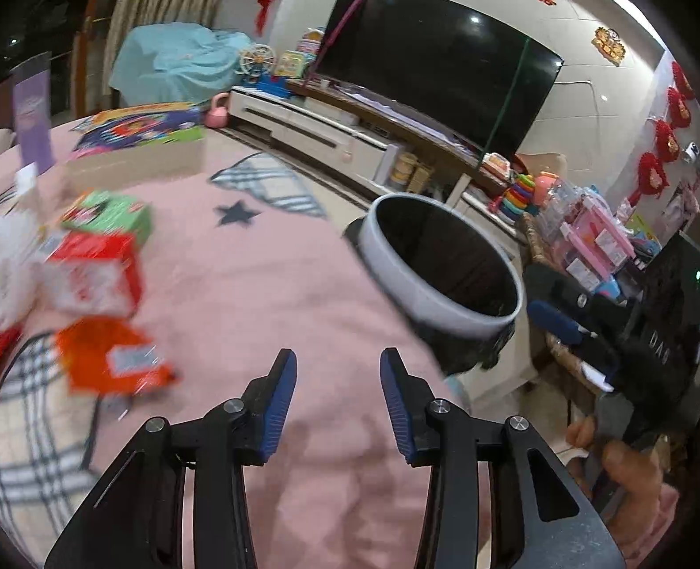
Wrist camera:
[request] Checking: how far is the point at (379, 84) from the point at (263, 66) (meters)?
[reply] Roughly 0.81m
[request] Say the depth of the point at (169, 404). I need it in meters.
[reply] Roughly 0.12m
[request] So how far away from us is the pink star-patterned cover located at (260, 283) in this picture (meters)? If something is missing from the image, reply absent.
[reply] Roughly 0.20m
